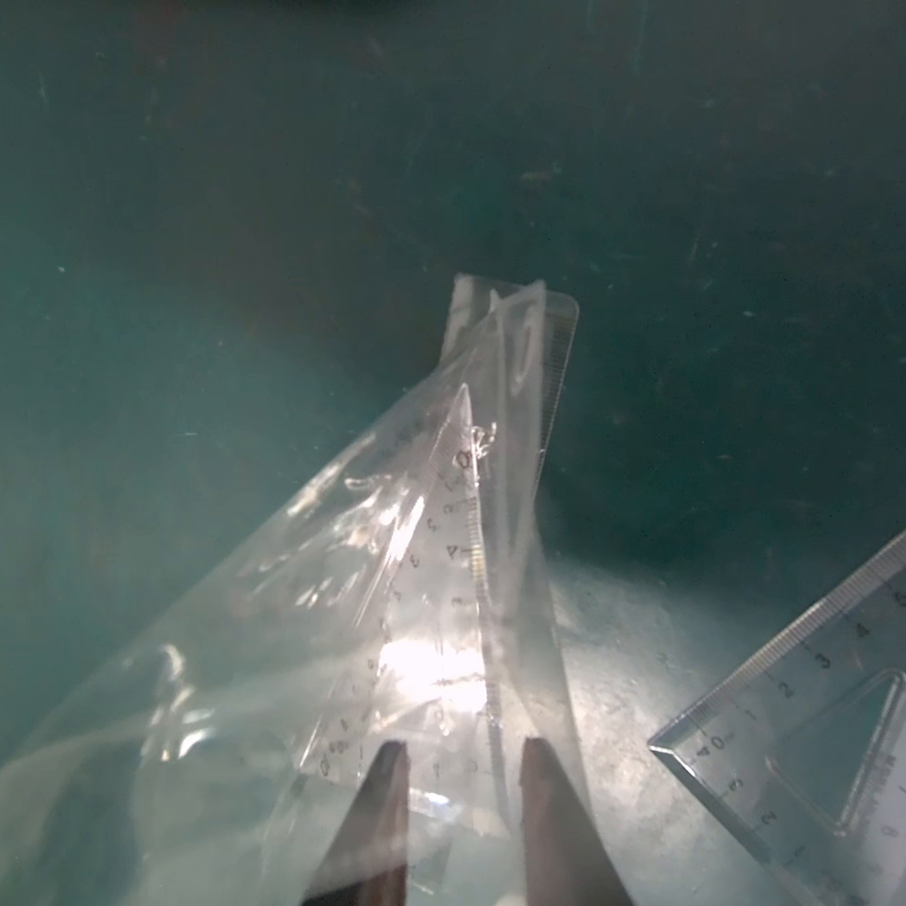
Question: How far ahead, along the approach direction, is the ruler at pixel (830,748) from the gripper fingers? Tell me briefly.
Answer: That'd be 0.021 m.

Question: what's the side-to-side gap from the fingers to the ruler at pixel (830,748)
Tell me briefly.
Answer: It comes to 0.086 m to the right.

